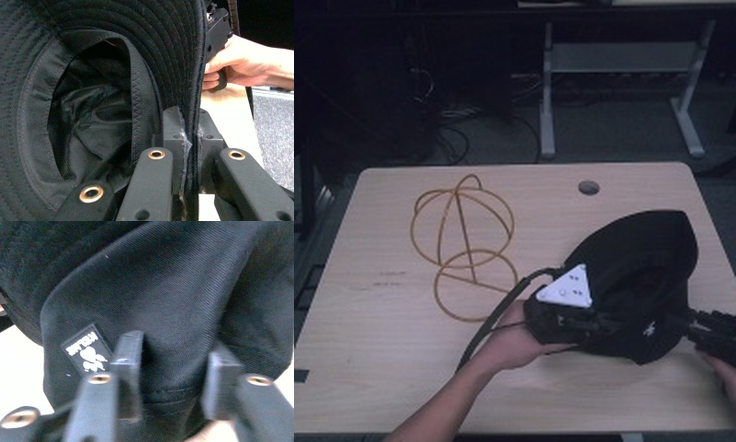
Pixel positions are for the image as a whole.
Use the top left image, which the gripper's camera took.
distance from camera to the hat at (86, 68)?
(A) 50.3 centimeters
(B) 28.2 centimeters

B

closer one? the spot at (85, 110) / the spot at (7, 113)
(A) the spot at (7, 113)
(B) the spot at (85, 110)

A

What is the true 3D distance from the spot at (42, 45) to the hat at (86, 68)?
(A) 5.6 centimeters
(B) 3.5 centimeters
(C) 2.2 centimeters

A

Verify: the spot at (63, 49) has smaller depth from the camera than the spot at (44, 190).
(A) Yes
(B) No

B

